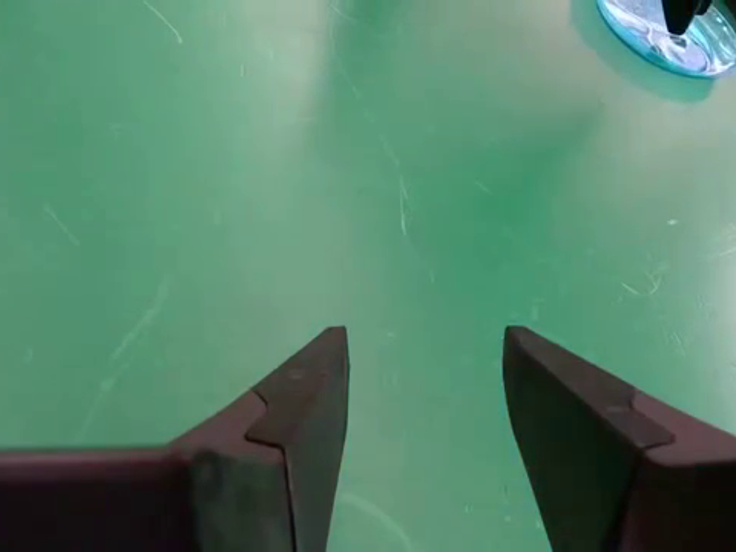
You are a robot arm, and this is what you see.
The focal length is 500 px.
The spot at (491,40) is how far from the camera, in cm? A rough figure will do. Approximately 36 centimeters.
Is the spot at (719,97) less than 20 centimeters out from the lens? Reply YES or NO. NO
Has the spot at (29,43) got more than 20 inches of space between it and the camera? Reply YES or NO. NO
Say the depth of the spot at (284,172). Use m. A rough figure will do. About 0.25 meters.
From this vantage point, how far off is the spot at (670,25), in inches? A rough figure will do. 14 inches, roughly.
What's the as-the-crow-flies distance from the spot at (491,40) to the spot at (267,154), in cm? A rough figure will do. Roughly 21 centimeters.
